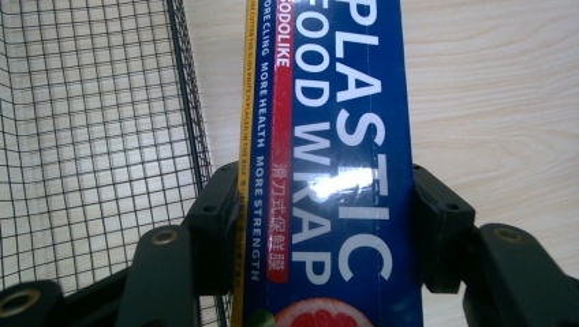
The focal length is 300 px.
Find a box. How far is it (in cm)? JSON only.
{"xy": [327, 269], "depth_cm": 8.0}
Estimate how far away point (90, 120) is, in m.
0.247
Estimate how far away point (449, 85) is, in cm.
28.9
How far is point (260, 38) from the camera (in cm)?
9.5
